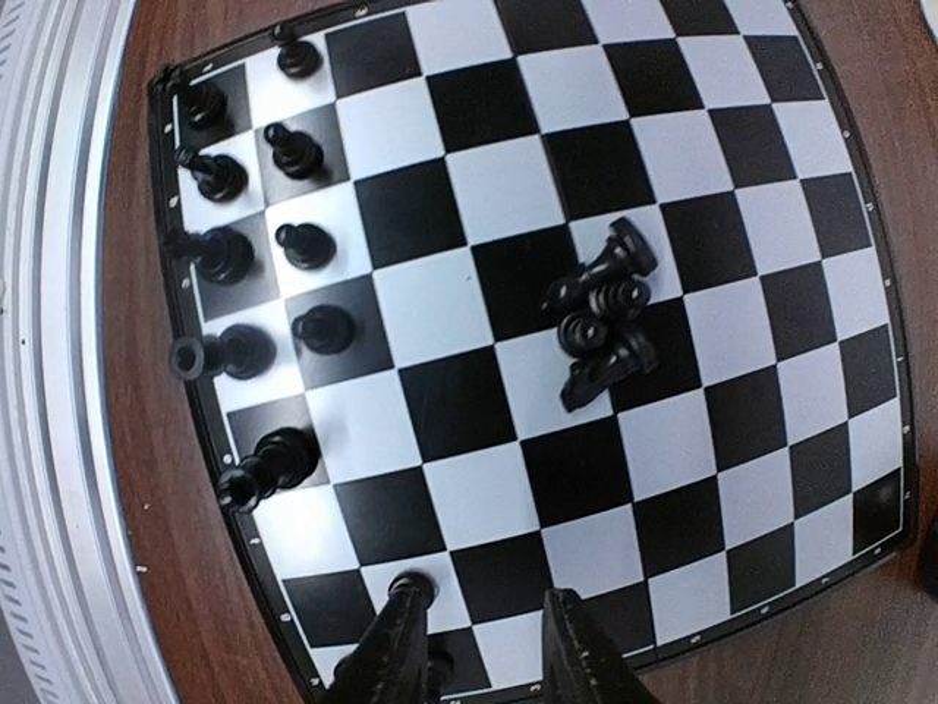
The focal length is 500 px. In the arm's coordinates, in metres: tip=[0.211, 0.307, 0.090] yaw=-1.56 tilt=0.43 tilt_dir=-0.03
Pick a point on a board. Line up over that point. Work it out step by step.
Board: at (737, 477)
Where the gripper would land: (480, 519)
Error right in the picture ≈ 0.092 m
Error up in the picture ≈ 0.008 m
Picture right, in the arm's axes = (cos(yaw), sin(yaw)) = (cos(-1.56), sin(-1.56)) = (0.011, -1.000)
Picture up, in the arm's axes = (-sin(yaw), cos(yaw)) = (1.000, 0.011)
Move = error right × picture right + error up × picture up = 0.092 × (0.011, -1.000) + 0.008 × (1.000, 0.011) = (0.009, -0.092) m
Target = tip + move = (0.211, 0.307) + (0.009, -0.092) = (0.220, 0.215) m
Distance to move = √(0.009² + (-0.092)²) = 0.092 m
Lined up already (within 0.02 m)? 0.092 ≥ 0.02, so no
